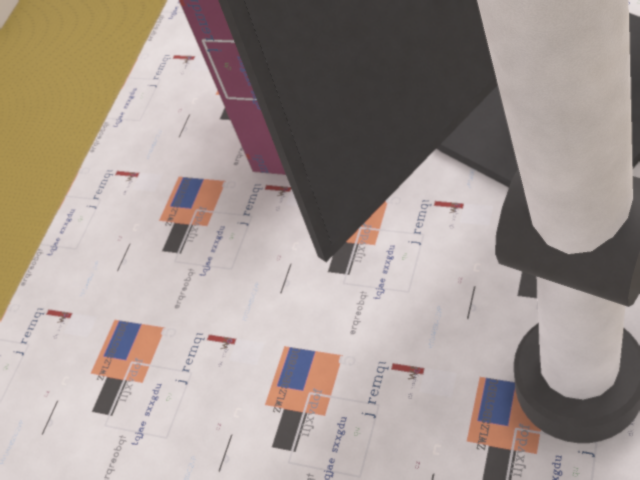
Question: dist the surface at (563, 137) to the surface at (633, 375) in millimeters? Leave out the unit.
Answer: 301

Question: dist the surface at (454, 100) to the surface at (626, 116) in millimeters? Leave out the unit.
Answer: 273

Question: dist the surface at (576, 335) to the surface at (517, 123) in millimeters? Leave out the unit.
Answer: 212

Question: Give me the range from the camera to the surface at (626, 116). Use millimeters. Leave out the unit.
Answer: 377

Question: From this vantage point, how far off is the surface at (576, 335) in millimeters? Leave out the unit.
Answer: 542

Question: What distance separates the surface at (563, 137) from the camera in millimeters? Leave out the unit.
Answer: 365

